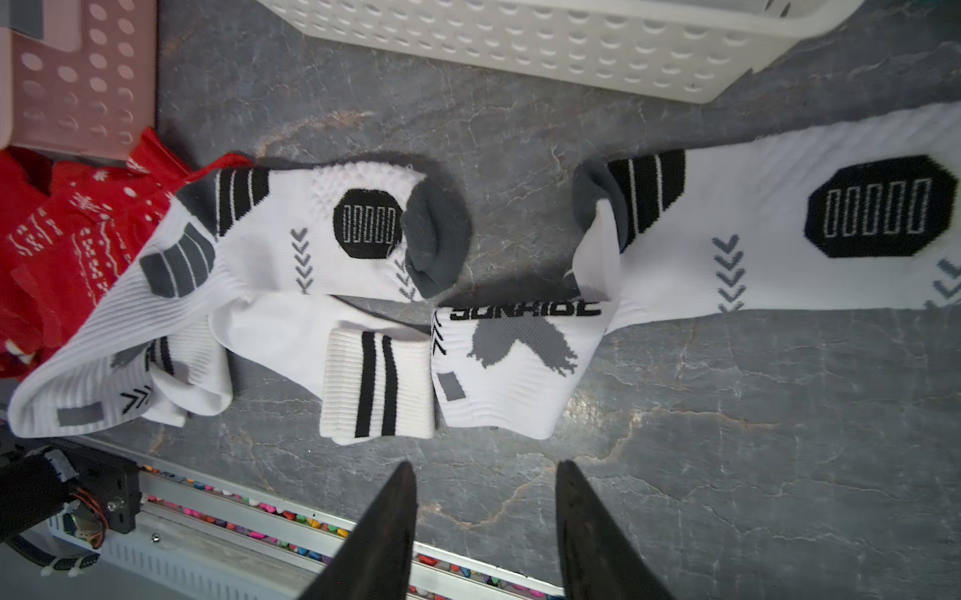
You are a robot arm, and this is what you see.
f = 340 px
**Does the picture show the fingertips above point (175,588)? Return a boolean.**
True

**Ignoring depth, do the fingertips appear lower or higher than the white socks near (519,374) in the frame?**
Lower

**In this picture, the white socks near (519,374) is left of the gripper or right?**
right

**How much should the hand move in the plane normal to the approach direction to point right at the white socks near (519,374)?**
2.0 cm to the right; 3.7 cm down

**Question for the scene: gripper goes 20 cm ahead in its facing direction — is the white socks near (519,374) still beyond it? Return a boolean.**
False

